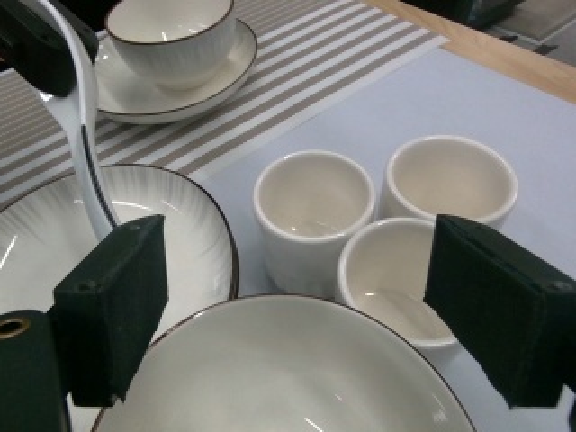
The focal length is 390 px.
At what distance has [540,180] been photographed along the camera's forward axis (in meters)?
0.287

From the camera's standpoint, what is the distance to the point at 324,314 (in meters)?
0.150

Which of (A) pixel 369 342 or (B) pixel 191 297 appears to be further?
(B) pixel 191 297

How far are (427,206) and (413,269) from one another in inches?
2.19

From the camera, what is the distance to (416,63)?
1.263 ft

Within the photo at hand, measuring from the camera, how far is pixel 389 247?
0.650ft

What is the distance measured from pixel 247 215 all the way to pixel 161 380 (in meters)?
0.159

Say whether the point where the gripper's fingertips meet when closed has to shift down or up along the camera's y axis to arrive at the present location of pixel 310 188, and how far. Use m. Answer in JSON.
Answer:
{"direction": "up", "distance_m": 0.023}

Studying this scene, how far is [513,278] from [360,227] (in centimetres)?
12.1

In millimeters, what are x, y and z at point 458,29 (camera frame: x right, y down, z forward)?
(196, -215, 461)

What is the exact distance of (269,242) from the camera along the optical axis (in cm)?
20.1

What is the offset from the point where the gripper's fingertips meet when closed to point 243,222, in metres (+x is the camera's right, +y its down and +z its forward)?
(-0.034, -0.002, 0.166)

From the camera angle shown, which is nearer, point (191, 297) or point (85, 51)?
point (85, 51)

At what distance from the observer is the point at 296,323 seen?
15.3cm

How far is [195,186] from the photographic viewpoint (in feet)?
0.809

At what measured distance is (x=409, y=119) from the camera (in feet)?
1.101

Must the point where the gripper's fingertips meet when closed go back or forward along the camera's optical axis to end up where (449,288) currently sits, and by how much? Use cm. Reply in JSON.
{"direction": "back", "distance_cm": 2.6}

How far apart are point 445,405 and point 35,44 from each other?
194 mm

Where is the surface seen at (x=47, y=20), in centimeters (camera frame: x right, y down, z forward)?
(-9.9, -8.0, 15.4)

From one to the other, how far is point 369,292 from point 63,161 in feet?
0.923

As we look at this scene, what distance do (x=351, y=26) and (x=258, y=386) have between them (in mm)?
404

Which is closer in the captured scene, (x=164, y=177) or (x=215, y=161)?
(x=164, y=177)

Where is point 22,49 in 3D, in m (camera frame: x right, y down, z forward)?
(-0.104, -0.065, 0.146)

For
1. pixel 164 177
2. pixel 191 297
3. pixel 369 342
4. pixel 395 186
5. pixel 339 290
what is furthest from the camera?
pixel 164 177

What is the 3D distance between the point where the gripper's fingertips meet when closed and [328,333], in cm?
5.6

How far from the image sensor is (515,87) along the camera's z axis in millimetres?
354

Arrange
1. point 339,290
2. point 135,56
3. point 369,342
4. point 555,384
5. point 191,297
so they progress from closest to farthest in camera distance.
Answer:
1. point 555,384
2. point 369,342
3. point 339,290
4. point 191,297
5. point 135,56
